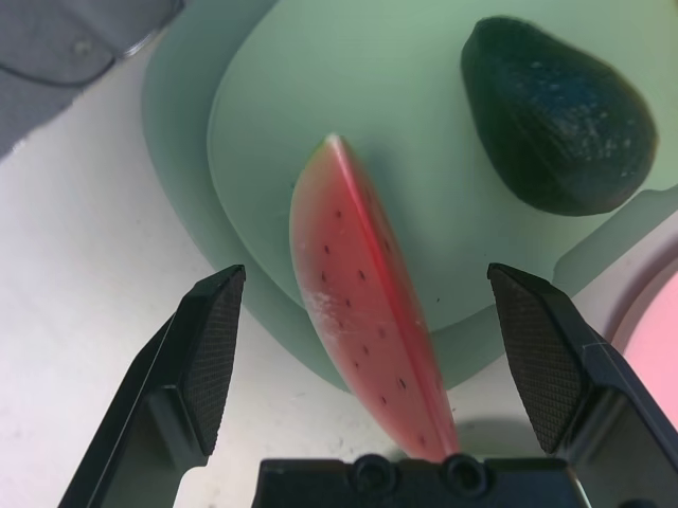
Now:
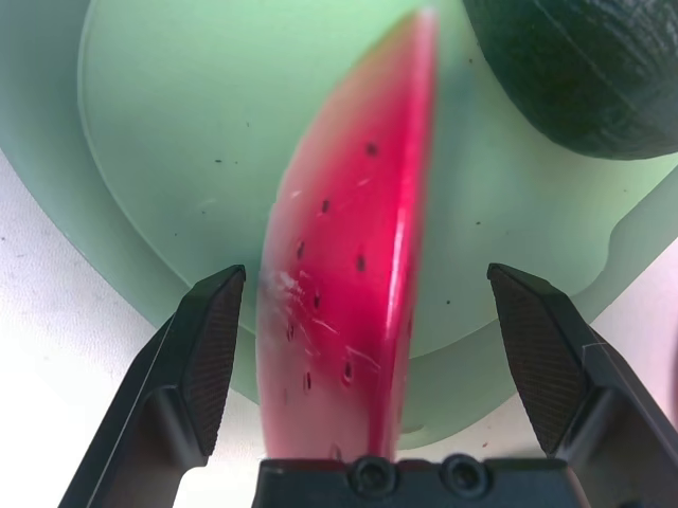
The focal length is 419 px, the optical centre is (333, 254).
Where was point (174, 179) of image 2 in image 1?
[261, 194]
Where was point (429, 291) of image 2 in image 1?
[427, 291]
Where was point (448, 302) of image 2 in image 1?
[439, 300]
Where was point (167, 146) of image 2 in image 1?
[260, 171]
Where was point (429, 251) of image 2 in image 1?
[430, 262]
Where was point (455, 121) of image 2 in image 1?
[456, 174]
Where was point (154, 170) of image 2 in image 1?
[249, 187]
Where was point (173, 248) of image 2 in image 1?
[253, 241]
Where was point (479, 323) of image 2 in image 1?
[459, 317]
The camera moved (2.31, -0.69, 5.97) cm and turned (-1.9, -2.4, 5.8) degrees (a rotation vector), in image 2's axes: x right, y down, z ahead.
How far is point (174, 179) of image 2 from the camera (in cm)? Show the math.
In image 1: (261, 194)
Lens distortion: small
Without the rotation = (261, 194) rotated by (1.9, 2.4, -5.8) degrees = (272, 187)
Disparity in x = 272 − 174 = 98 px
Pixels from centre = 272 − 333 = -61 px
Depth = (focal length × move right − pixels from centre × move ahead) ÷ disparity = (419 × 2.31 − (-61) × 5.97) ÷ 98 = (967.89 − (-364.17)) ÷ 98 = 1332.06 ÷ 98 = 13.6 cm
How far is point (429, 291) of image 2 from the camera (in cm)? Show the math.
In image 1: (427, 291)
Lens distortion: small
Without the rotation = (427, 291) rotated by (1.9, 2.4, -5.8) degrees = (448, 267)
Disparity in y = 267 − 291 = -24 px
Pixels from centre = 267 − 254 = 13 px
Depth = (focal length × move down − pixels from centre × move ahead) ÷ disparity = (419 × (-0.69) − 13 × 5.97) ÷ (-24) = (-289.11 − 77.61) ÷ (-24) = -366.72 ÷ (-24) = 15.3 cm
